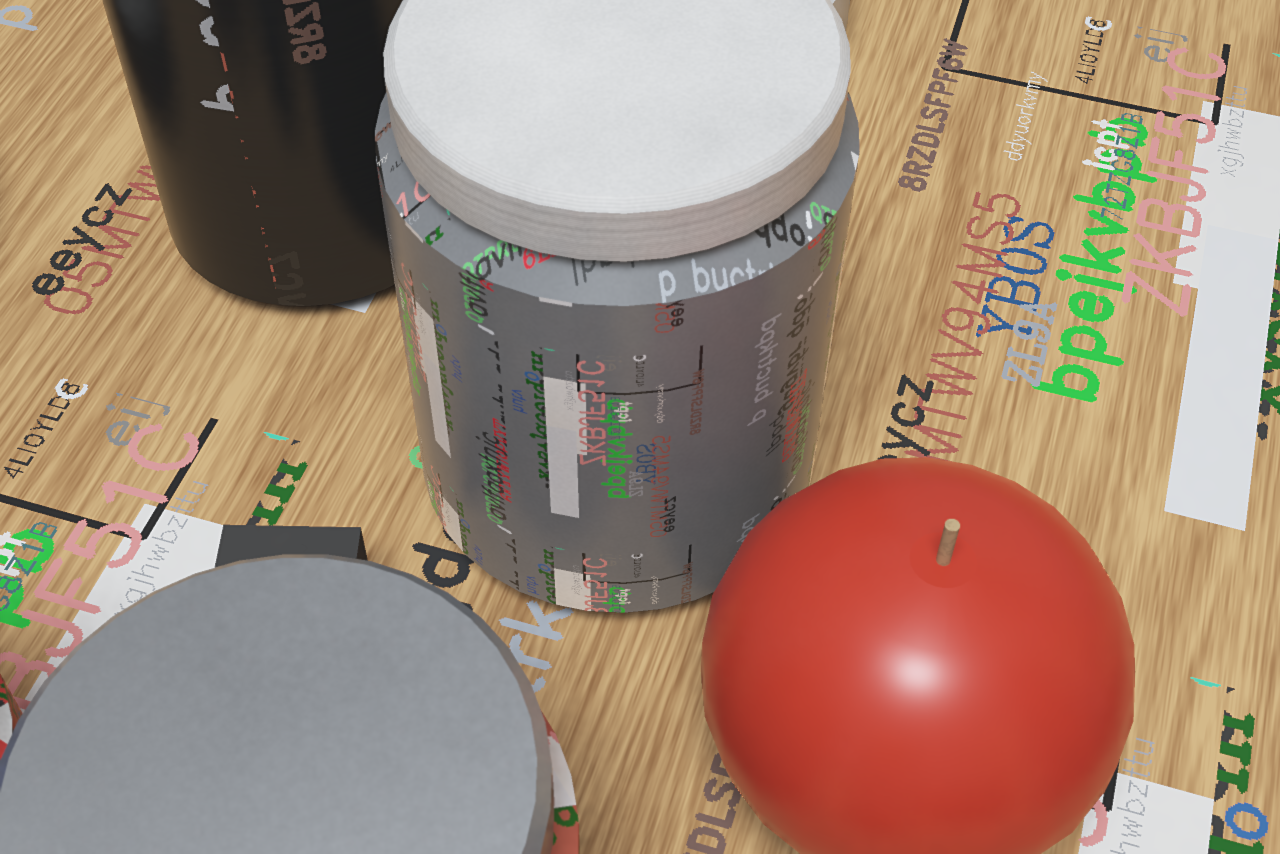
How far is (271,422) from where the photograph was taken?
398mm

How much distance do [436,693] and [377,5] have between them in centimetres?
17.2

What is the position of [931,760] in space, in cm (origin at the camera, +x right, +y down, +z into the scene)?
(4.8, 5.4, 27.8)

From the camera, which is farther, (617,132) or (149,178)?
(149,178)

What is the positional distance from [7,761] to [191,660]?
2.8 centimetres

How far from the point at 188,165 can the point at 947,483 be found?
189mm

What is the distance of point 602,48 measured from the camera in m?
0.294

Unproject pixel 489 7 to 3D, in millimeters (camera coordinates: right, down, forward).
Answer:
(-27, -74, 301)

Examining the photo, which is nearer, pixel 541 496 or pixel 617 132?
pixel 617 132

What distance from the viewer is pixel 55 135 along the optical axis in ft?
1.502

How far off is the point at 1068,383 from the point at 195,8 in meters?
0.215

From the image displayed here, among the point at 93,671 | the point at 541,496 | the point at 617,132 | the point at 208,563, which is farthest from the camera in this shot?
the point at 208,563

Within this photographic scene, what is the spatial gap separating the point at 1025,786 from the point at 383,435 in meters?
0.177

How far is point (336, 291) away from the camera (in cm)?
41.0

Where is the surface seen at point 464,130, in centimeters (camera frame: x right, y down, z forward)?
(-2.9, -4.9, 28.1)

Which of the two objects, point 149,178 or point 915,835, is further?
point 149,178

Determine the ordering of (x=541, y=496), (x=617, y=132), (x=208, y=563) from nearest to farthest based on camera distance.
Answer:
(x=617, y=132), (x=541, y=496), (x=208, y=563)

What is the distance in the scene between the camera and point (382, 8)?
0.358 m

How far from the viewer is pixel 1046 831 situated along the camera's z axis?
0.290 m

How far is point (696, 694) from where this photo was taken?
1.161 ft

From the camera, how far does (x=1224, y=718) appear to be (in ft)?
1.153

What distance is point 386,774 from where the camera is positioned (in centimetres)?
23.4

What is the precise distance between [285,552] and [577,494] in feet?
0.203
